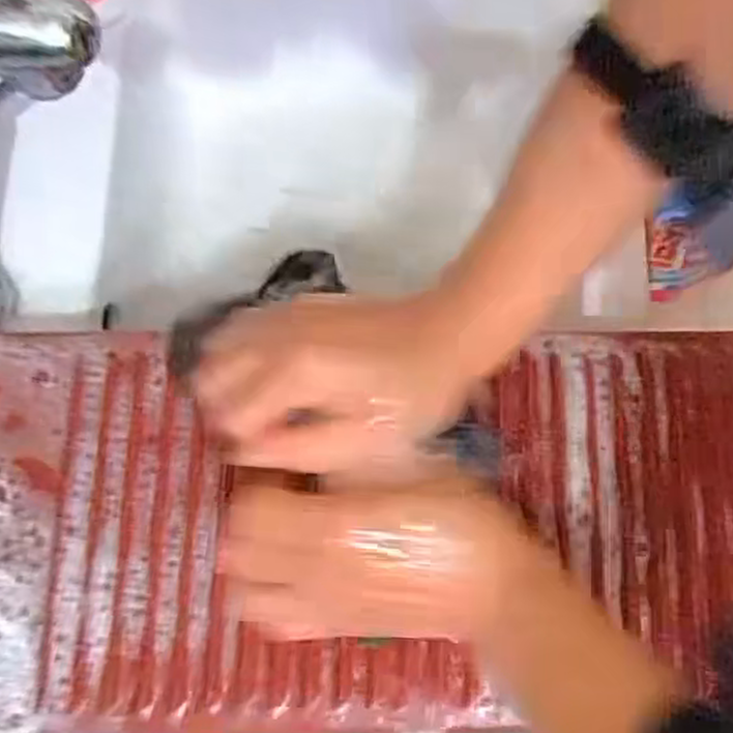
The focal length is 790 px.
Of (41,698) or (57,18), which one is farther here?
(41,698)

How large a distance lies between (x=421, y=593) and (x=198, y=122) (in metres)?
0.40

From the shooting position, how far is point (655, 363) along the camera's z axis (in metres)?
0.41

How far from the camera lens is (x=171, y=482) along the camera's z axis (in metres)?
0.43

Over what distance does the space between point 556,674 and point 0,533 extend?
0.960 ft

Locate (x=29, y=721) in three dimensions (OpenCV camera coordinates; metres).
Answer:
(-0.156, 0.168, 0.410)

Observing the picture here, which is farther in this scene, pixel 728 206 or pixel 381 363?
pixel 381 363

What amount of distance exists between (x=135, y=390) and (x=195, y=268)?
156 mm

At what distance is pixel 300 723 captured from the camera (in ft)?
1.31

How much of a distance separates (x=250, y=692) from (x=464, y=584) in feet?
0.45

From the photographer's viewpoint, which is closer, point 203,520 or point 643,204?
point 643,204

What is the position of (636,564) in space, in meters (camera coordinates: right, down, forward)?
(0.138, 0.100, 0.389)

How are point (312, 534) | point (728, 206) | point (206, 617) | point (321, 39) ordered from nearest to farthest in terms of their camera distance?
point (728, 206), point (312, 534), point (206, 617), point (321, 39)

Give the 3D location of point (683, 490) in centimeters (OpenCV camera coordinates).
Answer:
(16.7, 6.5, 39.7)

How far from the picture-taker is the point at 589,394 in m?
0.41

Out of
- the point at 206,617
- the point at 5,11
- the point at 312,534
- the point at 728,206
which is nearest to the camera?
the point at 5,11

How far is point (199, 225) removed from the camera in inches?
22.99

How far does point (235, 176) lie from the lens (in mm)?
606

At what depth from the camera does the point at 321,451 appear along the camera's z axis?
35.9 cm

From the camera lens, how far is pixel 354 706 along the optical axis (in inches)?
15.52

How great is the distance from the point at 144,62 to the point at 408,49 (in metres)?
0.18

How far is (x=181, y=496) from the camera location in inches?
16.76

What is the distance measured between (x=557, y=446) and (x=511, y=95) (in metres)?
0.28
